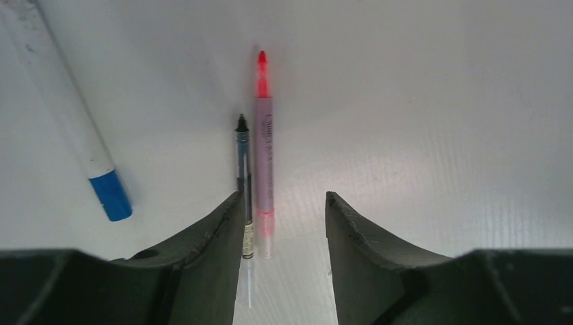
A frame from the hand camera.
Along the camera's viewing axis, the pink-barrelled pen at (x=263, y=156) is 18.7 centimeters out.
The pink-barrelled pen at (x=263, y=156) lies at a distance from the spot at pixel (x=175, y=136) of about 5.7 centimeters.
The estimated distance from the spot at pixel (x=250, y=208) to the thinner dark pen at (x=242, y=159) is 3.7 centimeters.
